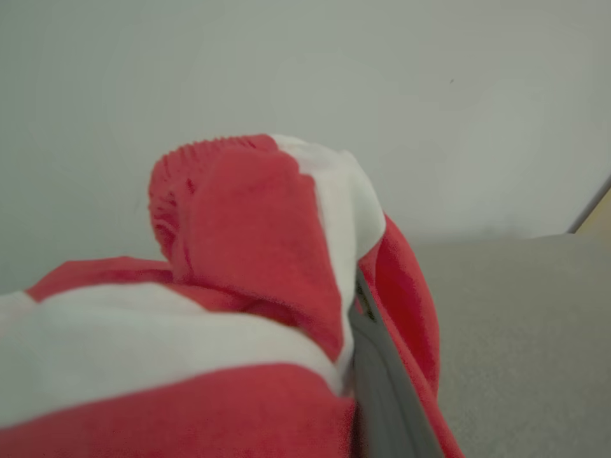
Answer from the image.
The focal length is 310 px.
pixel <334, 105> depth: 33.9 centimetres
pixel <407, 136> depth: 39.2 centimetres
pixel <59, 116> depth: 26.5 centimetres
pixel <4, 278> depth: 31.9 centimetres
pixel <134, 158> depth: 30.4 centimetres
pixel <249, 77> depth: 29.7 centimetres
